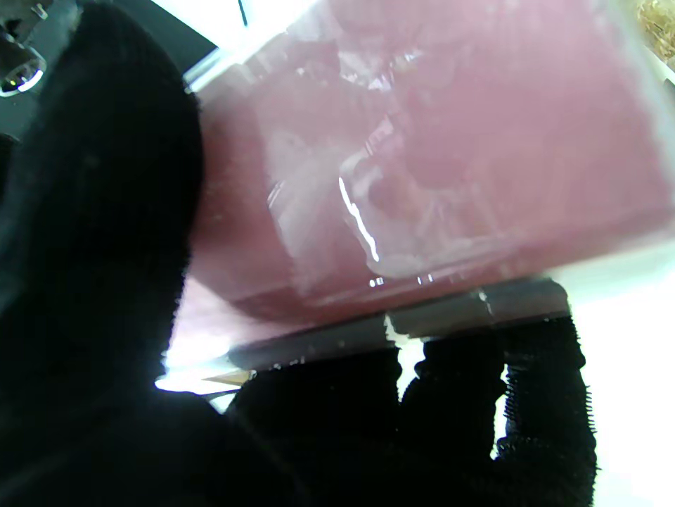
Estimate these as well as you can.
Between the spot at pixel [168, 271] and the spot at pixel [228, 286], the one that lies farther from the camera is the spot at pixel [228, 286].
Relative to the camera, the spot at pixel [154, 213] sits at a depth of 6.0 cm.
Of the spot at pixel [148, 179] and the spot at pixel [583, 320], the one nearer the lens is the spot at pixel [148, 179].
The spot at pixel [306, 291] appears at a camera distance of 8.1 cm.
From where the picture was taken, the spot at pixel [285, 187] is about 7.7 cm away.
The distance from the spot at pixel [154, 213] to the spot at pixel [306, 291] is 3.4 cm.
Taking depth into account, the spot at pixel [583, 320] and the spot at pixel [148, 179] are 58.0 cm apart.
